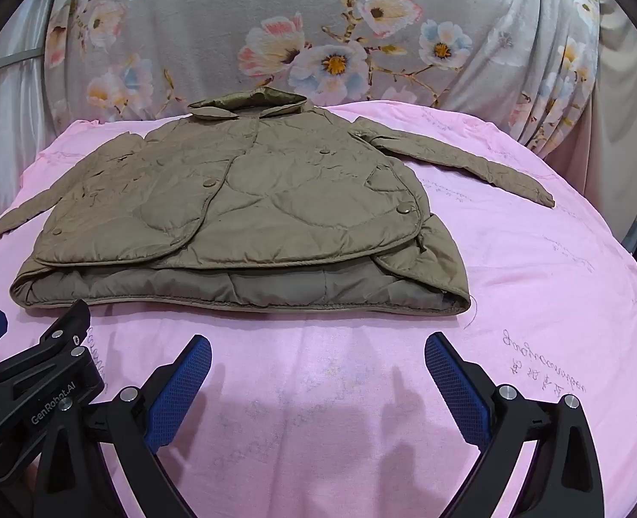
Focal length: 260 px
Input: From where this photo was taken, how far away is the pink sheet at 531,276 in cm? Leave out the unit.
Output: 20.6
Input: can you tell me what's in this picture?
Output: an olive green quilted jacket is laid out on pink fabric, with black robot grippers in front and a floral curtain behind.
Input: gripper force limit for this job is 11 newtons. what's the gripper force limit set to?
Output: 11 newtons
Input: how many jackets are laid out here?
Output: just one
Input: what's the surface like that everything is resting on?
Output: it's covered with a pink cloth that has some faint writing printed on it.
